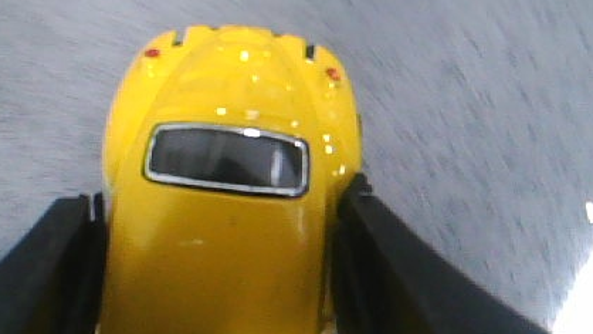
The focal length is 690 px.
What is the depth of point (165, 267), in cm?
10.7
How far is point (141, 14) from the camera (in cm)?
31.1
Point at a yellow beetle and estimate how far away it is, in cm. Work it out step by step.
Location: (234, 145)
Edge pixels: (110, 235), (327, 254)
Span in pixels = sqrt((327 - 110)**2 + (254 - 235)**2) = 218 px
Physical span ~ 3.5 cm
Distance = focal length * physical span / span in pixels = 690 * 3.5 / 218 = 11.1 cm
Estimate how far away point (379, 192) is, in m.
0.268
